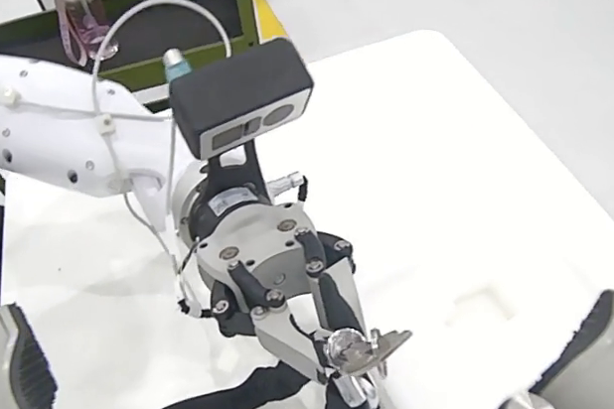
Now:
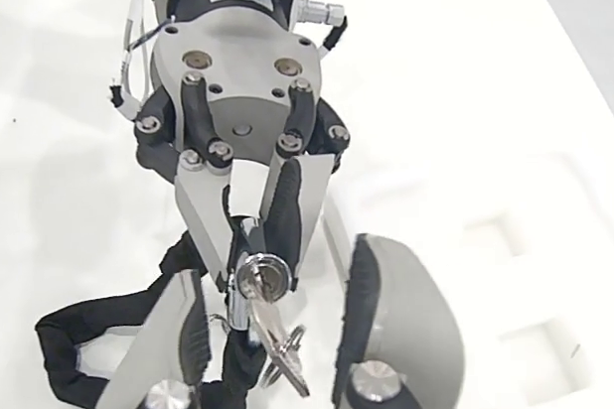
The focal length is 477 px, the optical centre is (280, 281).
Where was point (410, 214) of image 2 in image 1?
[406, 298]
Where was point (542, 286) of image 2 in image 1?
[537, 343]
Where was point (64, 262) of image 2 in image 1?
[111, 386]
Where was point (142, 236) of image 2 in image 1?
[176, 353]
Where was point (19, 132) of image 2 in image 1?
[64, 278]
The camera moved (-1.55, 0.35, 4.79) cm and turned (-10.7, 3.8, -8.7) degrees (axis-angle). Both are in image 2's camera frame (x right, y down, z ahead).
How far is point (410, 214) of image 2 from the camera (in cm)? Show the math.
In image 1: (406, 298)
Lens distortion: small
Without the rotation = (406, 298) rotated by (10.7, -3.8, 8.7) degrees = (376, 226)
Shift in x = 376 - 410 = -34 px
Pixels from centre = 376 - 280 = 96 px
Depth = (focal length × move right - pixels from centre × move ahead) / shift = (477 × (-1.55) - 96 × 4.79) / (-34) = (-739.35 - 459.84) / (-34) = -1199.19 / (-34) = 35.3 cm
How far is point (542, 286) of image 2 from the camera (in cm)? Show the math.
In image 1: (537, 343)
Lens distortion: too large to triangulate
Depth by eye ≈ 32.3 cm
